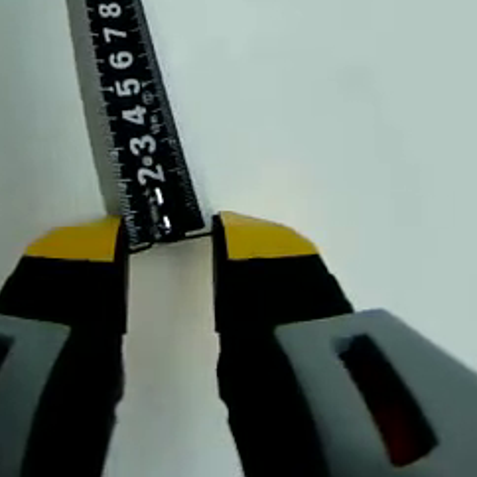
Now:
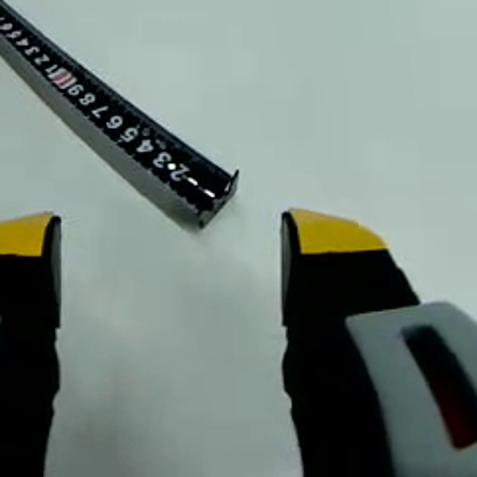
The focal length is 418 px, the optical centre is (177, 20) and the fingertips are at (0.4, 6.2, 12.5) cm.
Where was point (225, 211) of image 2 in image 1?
[164, 246]
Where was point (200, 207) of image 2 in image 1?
[140, 236]
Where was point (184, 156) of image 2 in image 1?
[168, 159]
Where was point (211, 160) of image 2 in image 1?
[193, 188]
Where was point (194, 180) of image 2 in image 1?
[161, 195]
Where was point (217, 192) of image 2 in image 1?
[175, 229]
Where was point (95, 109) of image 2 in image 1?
[110, 29]
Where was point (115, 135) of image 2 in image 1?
[110, 77]
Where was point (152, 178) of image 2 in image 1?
[114, 162]
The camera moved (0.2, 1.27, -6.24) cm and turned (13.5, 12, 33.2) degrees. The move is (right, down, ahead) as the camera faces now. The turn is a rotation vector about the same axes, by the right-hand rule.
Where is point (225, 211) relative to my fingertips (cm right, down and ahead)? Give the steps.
Same point in image 1: (164, 246)
Lens distortion: noticeable, but triangulation still works here
With the camera's turn undone = (164, 246) rotated by (-13.5, -12, -33.2) degrees = (250, 377)
Disparity in y = 377 − 211 = 166 px
Pixels from centre = 377 − 20 = 357 px
Depth = (focal length × move down − pixels from centre × move ahead) / disparity = (418 × 1.27 − 357 × (-6.24)) / 166 = (530.86 − (-2227.68)) / 166 = 2758.54 / 166 = 16.6 cm
Right of the camera ≈ 2.1 cm
Down from the camera ≈ 8.2 cm
Offset = (right, down, depth) − fingertips = (2.1, 8.2, 16.6) − (0.4, 6.2, 12.5) = (1.7, 2.0, 4.1) cm
Between the fingers? no
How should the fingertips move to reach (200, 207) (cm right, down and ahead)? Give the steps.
Same point in image 1: (140, 236)
Lens distortion: noticeable, but triangulation still works here
With the camera's turn undone = (140, 236) rotated by (-13.5, -12, -33.2) degrees = (221, 387)
Disparity in y = 387 − 207 = 180 px
Pixels from centre = 387 − 20 = 367 px
Depth = (focal length × move down − pixels from centre × move ahead) / disparity = (418 × 1.27 − 367 × (-6.24)) / 180 = (530.86 − (-2290.08)) / 180 = 2820.94 / 180 = 15.7 cm
Right of the camera ≈ 0.9 cm
Down from the camera ≈ 7.6 cm
Offset = (right, down, depth) − fingertips = (0.9, 7.6, 15.7) − (0.4, 6.2, 12.5) = (0.5, 1.4, 3.2) cm
Between the fingers? no
